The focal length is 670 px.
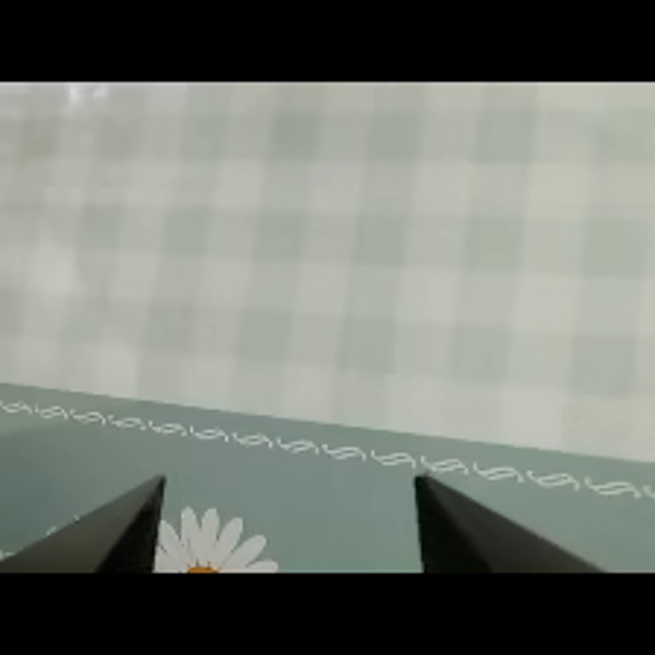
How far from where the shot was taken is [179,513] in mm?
500

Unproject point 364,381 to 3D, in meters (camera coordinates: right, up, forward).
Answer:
(0.058, -0.013, 0.486)

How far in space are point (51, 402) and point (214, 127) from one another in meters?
0.261

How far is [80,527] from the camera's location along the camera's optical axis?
153 millimetres

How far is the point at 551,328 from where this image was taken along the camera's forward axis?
455 mm

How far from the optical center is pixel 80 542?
0.144 m

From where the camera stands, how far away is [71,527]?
0.154m

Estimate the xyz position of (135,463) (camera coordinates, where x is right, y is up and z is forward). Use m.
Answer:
(-0.115, -0.077, 0.518)

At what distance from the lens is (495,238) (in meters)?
0.472

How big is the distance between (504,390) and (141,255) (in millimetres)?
300

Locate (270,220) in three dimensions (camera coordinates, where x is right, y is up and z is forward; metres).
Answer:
(-0.011, 0.111, 0.519)

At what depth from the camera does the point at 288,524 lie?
1.582 ft

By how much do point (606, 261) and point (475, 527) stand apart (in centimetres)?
35.7

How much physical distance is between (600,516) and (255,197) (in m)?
0.333

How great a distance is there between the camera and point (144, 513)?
17.1 cm

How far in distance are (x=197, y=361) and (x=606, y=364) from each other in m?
0.291

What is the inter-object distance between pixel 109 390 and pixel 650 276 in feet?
1.309

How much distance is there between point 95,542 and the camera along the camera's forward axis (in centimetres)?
14.4
